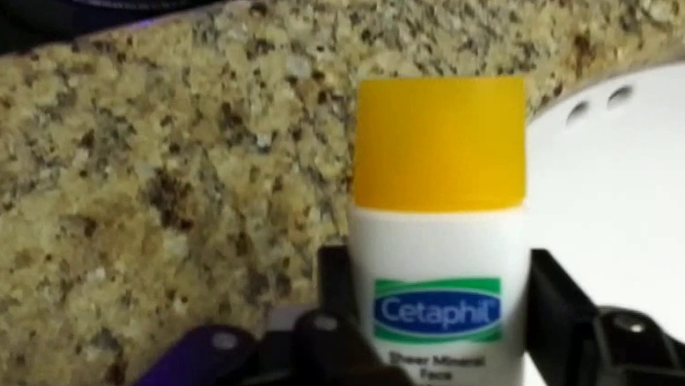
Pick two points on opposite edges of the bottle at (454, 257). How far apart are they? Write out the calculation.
Actual size: about 3.9 cm
Edges: (350, 257), (530, 257)
Apparent size = 530 - 350 = 180 px
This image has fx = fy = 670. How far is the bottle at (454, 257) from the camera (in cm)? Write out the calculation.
Distance from the camera = focal length * actual size / apparent size = 670 * 3.9 / 180 = 14.5 cm
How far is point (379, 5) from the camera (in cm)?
31.6
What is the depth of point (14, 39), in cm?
42.5
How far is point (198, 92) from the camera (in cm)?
27.9
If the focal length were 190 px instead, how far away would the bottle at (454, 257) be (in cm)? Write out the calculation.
Distance from the camera = focal length * actual size / apparent size = 190 * 3.9 / 180 = 4.1 cm
